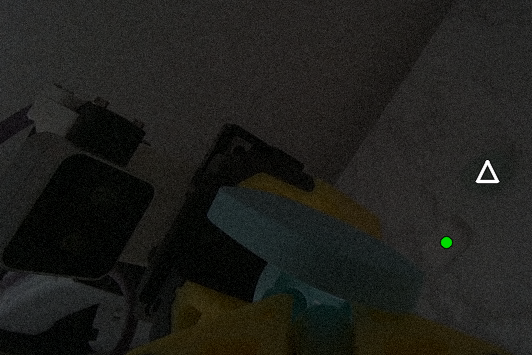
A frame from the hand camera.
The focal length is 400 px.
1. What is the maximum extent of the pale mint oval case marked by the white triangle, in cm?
6.5cm
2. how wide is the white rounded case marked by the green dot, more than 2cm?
yes
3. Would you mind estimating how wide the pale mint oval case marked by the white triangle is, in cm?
4.4cm
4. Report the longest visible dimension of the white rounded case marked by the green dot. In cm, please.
5.7cm
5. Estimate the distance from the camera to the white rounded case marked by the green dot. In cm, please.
48.3cm
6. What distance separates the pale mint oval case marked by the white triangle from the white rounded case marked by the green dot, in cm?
9.9cm
